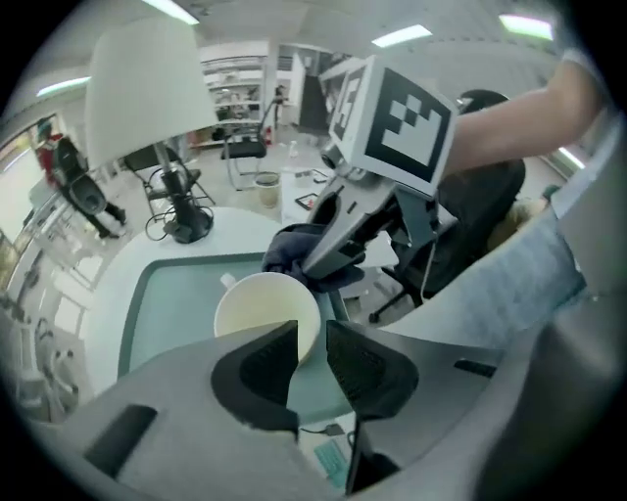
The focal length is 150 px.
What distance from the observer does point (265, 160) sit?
226.6cm

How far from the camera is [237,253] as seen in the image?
0.757 ft

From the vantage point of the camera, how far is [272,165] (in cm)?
216.6

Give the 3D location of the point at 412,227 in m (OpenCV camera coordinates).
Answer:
(0.077, -0.017, 0.100)

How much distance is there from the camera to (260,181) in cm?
118.8

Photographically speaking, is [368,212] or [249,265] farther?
[249,265]

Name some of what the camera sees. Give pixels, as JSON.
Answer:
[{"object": "mug", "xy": [263, 311]}]

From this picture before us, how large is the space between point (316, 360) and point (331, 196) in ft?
0.65

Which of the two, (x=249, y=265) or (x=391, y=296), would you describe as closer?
(x=249, y=265)

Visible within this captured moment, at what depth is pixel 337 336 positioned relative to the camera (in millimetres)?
87

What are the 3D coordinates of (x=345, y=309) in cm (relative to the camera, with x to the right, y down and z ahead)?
(4.7, 8.5, 19.9)

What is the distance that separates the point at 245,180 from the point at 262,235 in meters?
1.74

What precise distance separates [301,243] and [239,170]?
2209 mm

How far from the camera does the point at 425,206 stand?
0.09m

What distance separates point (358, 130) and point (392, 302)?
1.05m

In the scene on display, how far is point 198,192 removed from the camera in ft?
4.21

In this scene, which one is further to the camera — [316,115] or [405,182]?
[316,115]

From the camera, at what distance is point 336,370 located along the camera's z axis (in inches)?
3.23
